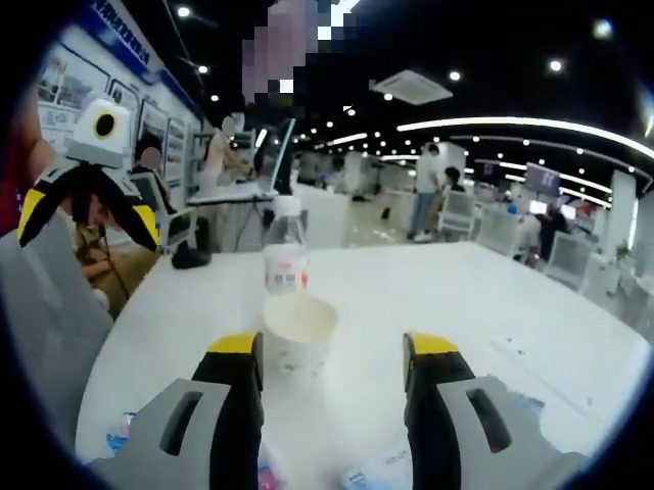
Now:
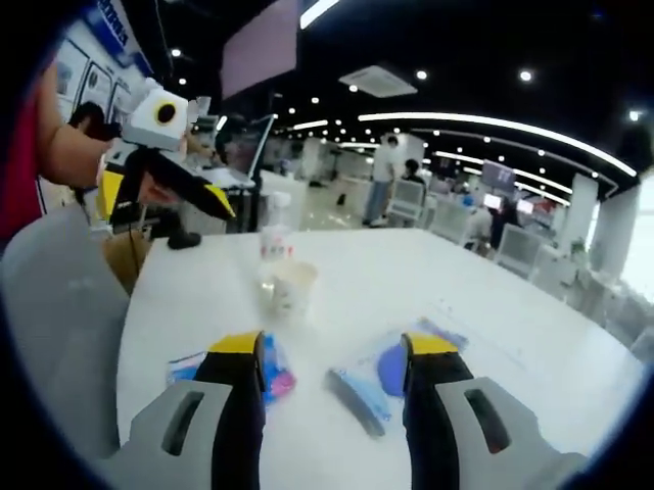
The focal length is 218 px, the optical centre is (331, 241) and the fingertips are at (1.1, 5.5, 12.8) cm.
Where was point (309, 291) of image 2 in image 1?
[328, 338]
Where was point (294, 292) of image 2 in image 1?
[299, 349]
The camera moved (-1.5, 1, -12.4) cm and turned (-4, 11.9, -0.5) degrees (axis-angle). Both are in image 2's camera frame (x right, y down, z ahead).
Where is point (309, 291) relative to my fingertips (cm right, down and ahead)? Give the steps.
Same point in image 1: (328, 338)
Lens distortion: too large to triangulate
Depth ≈ 30.5 cm
Right of the camera ≈ -3.2 cm
Down from the camera ≈ 7.2 cm
Offset = (right, down, depth) − fingertips = (-3.2, 7.2, 30.5) − (1.1, 5.5, 12.8) = (-4.3, 1.7, 17.7) cm
Would the fingertips close on that exact spot? no
